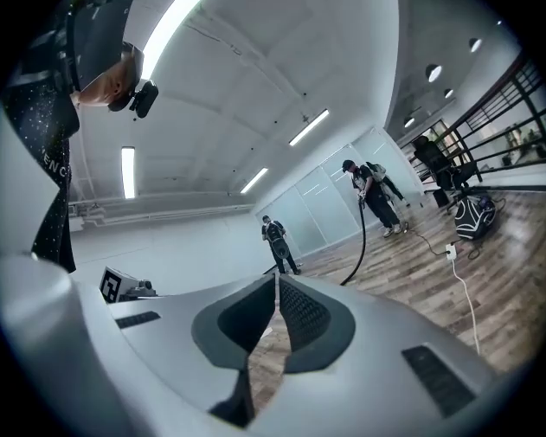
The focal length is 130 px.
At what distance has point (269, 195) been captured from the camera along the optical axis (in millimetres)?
5192

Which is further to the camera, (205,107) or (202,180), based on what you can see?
(202,180)

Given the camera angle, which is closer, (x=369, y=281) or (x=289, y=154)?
(x=369, y=281)

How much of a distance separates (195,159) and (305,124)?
11.590 feet

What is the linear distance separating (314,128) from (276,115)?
1414 mm

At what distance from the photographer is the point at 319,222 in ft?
13.761

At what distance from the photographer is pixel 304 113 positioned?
3.156 meters

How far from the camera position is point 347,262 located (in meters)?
2.180

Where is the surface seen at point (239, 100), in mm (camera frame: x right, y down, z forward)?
(-751, -2572, 2223)

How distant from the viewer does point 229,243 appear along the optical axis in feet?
14.881

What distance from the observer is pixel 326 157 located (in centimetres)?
372.2

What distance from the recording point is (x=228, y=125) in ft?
8.822

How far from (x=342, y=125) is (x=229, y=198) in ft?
15.968

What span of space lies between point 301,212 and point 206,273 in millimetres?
3658

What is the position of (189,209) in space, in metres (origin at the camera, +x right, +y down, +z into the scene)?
(-2.422, -0.240, 3.451)

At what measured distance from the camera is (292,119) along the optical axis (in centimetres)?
327.1

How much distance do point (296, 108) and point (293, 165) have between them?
187.4cm

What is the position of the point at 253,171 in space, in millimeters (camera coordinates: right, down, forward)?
(-732, -1788, 4803)

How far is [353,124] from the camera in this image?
118.54 inches

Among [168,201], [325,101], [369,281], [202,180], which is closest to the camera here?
[369,281]

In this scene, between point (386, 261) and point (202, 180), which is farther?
point (202, 180)

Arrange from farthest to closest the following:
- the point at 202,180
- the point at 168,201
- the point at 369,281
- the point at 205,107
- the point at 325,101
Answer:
1. the point at 202,180
2. the point at 168,201
3. the point at 325,101
4. the point at 205,107
5. the point at 369,281

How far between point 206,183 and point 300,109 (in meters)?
3.955
